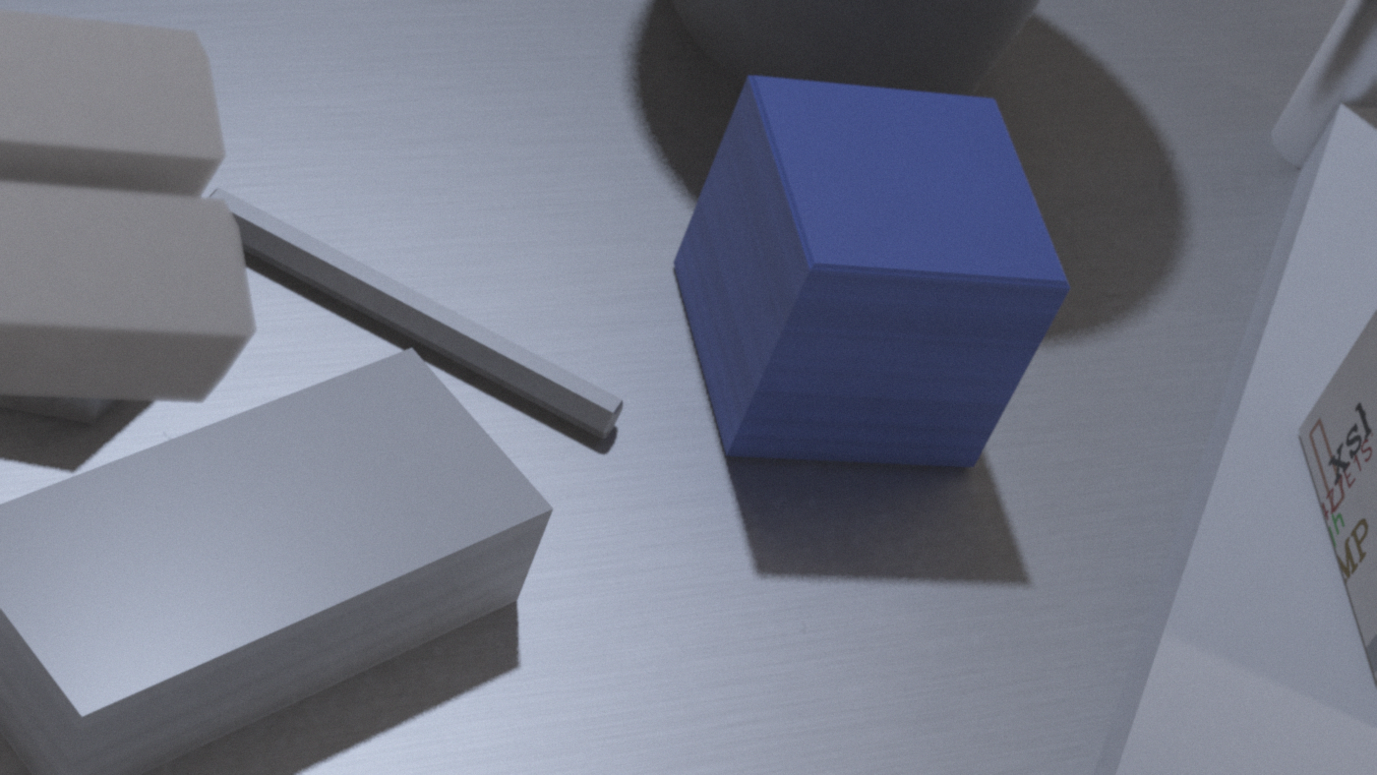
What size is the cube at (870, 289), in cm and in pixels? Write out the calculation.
Physical span ~ 5.9 cm
Endpoints: (863, 462), (880, 87)
Span in pixels = sqrt((880 - 863)**2 + (462 - 87)**2) = 375 px
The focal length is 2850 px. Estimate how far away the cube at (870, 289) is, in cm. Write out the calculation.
Distance = focal length * physical span / span in pixels = 2850 * 5.9 / 375 = 44.8 cm
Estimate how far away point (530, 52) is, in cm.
49.6
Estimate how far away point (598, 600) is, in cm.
41.3
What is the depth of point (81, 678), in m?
0.352
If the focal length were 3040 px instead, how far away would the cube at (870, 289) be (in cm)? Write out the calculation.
Distance = focal length * physical span / span in pixels = 3040 * 5.9 / 375 = 47.8 cm
